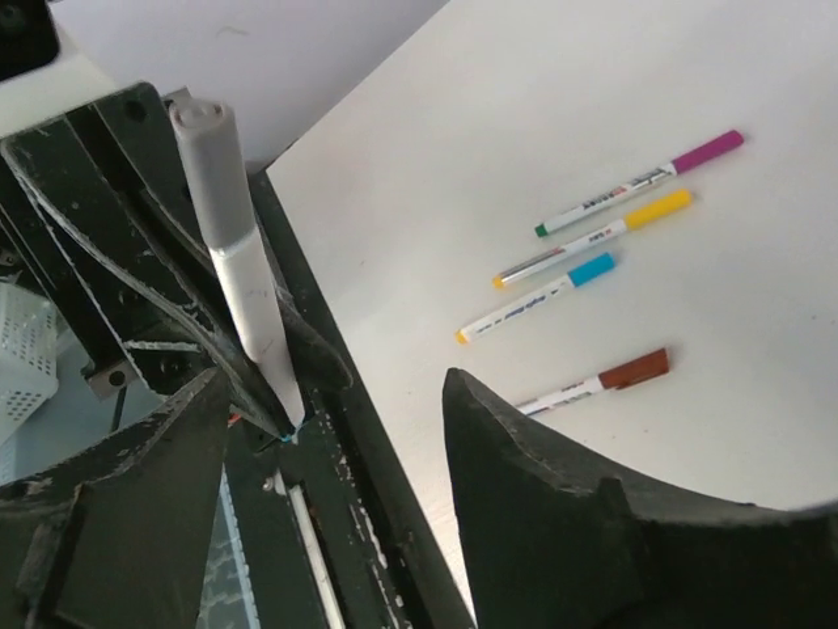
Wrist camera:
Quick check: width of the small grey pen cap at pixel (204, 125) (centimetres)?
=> 1.2 cm
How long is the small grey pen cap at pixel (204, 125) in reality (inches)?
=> close to 1.2 in
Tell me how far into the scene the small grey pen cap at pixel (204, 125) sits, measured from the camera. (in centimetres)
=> It's about 10.6 cm away.
